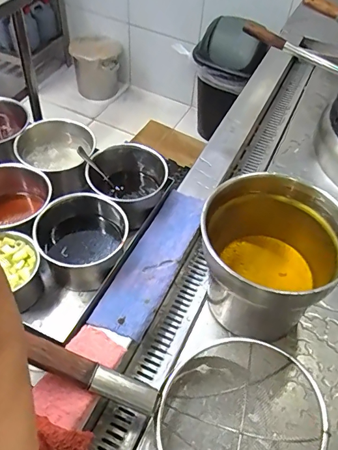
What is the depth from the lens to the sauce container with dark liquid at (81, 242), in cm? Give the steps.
Edge pixels: (82, 192), (82, 292)
Real size across the view ≈ 18.1 cm
Apparent size = 292 − 192 = 100 px
Focal length ≈ 410 px
Depth = focal length × real size / apparent size = 410 × 18.1 / 100 = 74.2 cm
